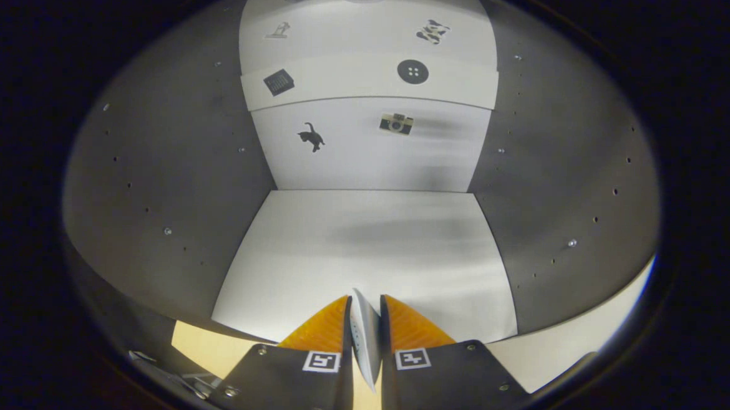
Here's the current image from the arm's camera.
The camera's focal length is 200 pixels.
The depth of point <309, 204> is 291 millimetres.
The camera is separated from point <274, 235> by 248 millimetres.
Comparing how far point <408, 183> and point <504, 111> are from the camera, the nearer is point <504, 111>.
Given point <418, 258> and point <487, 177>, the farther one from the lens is point <487, 177>.
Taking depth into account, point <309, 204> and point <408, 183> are 157 millimetres apart.
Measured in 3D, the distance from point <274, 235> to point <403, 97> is 262 millimetres.
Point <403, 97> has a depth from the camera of 223 millimetres.
